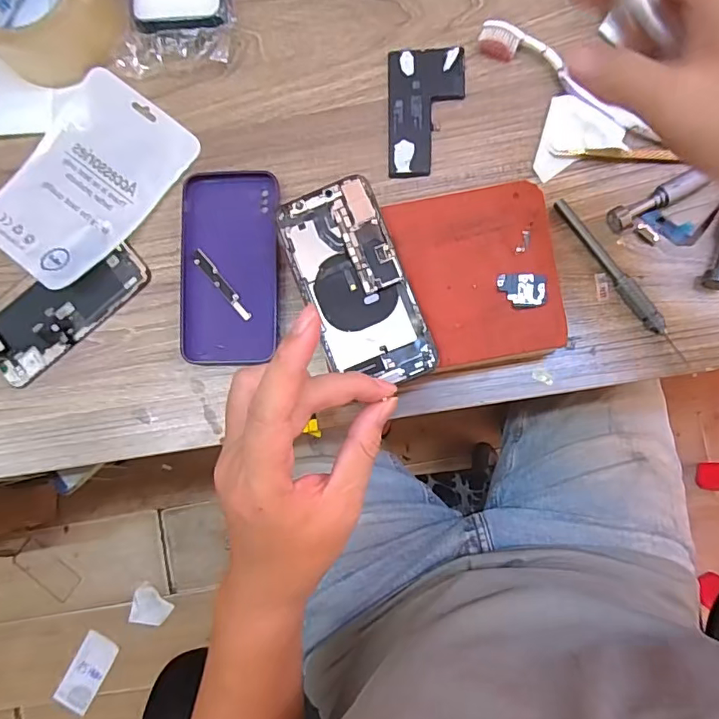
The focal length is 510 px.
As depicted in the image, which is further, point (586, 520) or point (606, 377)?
point (586, 520)

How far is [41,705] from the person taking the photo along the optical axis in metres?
1.13

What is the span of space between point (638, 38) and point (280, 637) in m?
0.37

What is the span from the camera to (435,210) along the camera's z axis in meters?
0.34

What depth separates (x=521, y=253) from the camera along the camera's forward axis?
33.5cm

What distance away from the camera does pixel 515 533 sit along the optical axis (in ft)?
1.61

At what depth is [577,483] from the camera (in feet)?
1.64

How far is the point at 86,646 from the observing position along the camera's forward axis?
111.9 cm

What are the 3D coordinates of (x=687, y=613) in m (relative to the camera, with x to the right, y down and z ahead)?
(0.314, 0.243, 0.450)

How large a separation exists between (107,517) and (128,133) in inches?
38.92

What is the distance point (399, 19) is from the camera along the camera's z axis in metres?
0.41

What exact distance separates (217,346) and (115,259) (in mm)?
105

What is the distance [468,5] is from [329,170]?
164mm

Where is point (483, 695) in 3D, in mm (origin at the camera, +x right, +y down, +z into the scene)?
(69, 185, 264)

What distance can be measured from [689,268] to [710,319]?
0.04 m

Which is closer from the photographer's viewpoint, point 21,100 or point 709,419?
point 21,100

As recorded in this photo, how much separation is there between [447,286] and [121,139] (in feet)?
0.92

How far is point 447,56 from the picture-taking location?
39.2 centimetres

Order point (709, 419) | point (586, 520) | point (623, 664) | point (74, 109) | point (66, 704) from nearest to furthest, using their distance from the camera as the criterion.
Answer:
point (623, 664) → point (74, 109) → point (586, 520) → point (709, 419) → point (66, 704)

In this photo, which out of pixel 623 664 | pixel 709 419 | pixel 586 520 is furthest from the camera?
pixel 709 419

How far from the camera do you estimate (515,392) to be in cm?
36.3

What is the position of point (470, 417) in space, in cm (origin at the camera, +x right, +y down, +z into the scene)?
(23.2, 12.2, 102.6)

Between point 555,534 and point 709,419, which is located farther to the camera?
point 709,419
